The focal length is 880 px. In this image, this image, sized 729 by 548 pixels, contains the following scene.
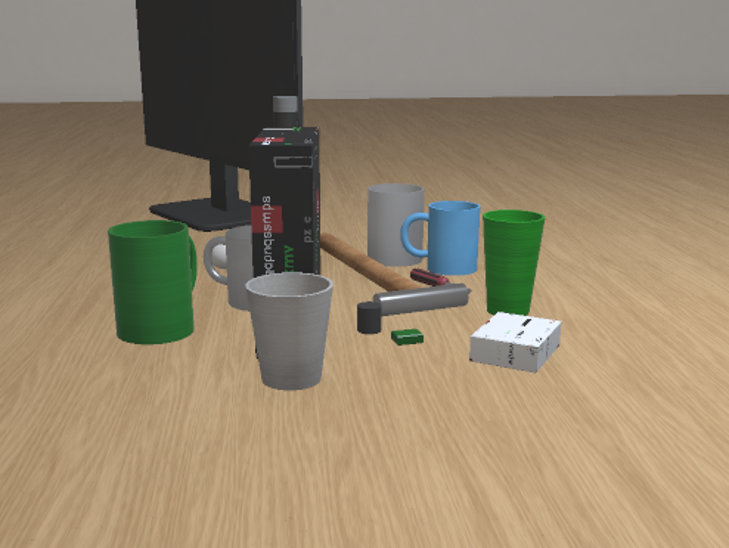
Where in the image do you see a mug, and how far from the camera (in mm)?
(391, 222), 1185 mm

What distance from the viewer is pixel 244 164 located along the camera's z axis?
1.413 metres

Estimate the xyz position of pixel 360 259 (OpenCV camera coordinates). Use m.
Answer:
(-0.005, -0.019, 1.148)

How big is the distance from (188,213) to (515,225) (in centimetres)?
71.1

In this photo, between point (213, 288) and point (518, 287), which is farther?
point (213, 288)

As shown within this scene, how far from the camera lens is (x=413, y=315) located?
39.34 inches

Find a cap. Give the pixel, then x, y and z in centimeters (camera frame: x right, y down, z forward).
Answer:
(369, 318), at (0.5, 4.7, 93.0)

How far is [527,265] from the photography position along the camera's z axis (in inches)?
38.34

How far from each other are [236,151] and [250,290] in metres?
0.694

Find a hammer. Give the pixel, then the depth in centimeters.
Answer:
[387,281], 106.6 centimeters

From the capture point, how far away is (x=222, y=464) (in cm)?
65.1

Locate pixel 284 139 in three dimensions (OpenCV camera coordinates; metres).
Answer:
(-0.077, -0.128, 0.841)

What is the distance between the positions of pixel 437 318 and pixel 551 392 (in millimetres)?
223

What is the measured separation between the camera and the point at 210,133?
4.872ft

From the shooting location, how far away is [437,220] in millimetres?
1150

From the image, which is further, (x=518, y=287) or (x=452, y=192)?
(x=452, y=192)

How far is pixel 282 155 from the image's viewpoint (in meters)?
0.809

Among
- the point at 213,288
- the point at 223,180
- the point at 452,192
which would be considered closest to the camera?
the point at 213,288

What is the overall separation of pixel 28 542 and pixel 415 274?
0.667 m

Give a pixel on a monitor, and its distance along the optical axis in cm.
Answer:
(217, 61), 142.5 cm

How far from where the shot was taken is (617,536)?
565mm
